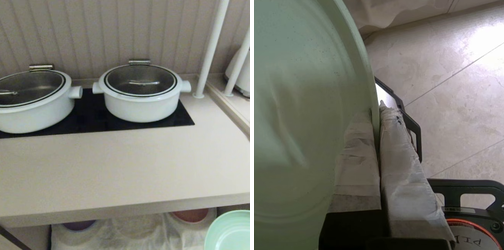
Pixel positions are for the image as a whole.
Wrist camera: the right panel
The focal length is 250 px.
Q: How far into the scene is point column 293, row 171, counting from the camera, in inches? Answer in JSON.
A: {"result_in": 7.0}
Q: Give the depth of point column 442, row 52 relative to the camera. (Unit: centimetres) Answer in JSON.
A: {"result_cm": 98.3}
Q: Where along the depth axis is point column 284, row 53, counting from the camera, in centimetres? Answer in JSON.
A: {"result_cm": 15.2}
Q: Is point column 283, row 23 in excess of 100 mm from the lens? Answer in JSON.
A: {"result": true}
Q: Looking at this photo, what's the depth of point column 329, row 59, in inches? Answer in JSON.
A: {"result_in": 5.7}
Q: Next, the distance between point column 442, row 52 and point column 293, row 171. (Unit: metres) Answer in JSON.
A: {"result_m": 0.918}
